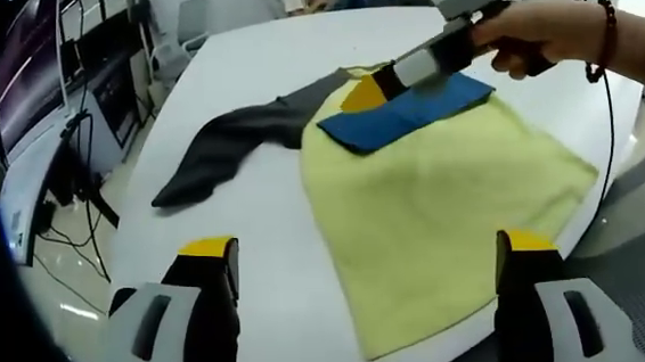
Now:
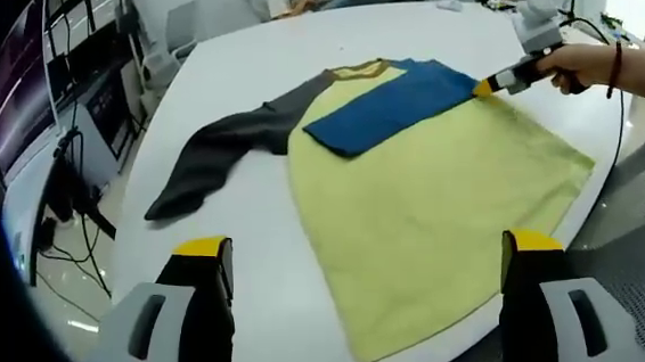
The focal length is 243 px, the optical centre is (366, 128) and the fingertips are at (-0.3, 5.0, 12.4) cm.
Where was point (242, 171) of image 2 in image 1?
[254, 163]
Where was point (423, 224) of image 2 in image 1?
[431, 224]
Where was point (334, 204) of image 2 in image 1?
[346, 199]
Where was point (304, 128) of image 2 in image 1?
[318, 123]
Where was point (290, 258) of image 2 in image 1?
[300, 251]
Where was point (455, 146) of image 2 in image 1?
[464, 148]
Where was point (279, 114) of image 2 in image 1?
[293, 109]
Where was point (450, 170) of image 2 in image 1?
[459, 171]
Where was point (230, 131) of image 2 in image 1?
[243, 123]
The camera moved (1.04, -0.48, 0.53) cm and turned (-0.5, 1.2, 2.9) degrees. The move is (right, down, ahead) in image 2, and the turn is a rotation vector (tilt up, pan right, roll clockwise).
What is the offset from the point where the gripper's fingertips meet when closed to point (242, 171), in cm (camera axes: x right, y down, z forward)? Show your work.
Match in image 1: (254, 163)
Lens distortion: too large to triangulate
Depth ≈ 26.6 cm
Right of the camera ≈ -15.3 cm
Down from the camera ≈ 5.3 cm
From the fingertips = (right, down, depth) - fingertips = (-15.3, 5.3, 26.6) - (-0.3, 5.0, 12.4) = (-15.0, 0.3, 14.2) cm
Would the fingertips close on that exact spot? no
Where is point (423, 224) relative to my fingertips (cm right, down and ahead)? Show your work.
Match in image 1: (431, 224)
Lens distortion: small
Corrected for the turn = (431, 224) rotated by (0.5, -1.2, -2.9) degrees = (430, 218)
Shift in x = 430 - 423 = 7 px, too small to triangulate
Depth ≈ 20.7 cm
Right of the camera ≈ 5.2 cm
Down from the camera ≈ 8.9 cm
From the fingertips = (right, down, depth) - fingertips = (5.2, 8.9, 20.7) - (-0.3, 5.0, 12.4) = (5.5, 3.9, 8.3) cm
Would the fingertips close on that exact spot? no
